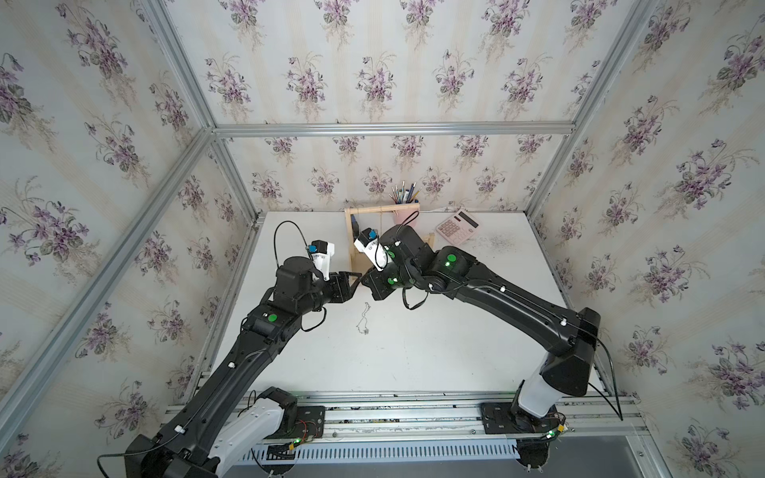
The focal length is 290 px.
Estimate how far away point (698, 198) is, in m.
0.631
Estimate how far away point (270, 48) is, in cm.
80.9
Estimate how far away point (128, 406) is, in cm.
65.7
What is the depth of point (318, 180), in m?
1.148
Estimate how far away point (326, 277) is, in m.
0.667
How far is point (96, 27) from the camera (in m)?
0.587
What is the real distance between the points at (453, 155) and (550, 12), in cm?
46.2
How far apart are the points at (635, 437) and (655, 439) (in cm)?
4.6
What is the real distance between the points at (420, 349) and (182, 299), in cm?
70.2
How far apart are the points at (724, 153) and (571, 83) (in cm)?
44.5
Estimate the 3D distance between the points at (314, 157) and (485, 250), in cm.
73.2
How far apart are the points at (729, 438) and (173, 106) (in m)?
1.492
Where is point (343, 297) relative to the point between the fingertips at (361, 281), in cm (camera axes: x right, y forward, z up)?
-3.3, -6.7, -2.6
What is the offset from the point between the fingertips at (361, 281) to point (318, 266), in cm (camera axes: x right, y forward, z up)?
-9.4, -4.1, 4.0
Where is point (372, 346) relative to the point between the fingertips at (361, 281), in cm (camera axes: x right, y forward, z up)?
2.1, 17.0, -22.0
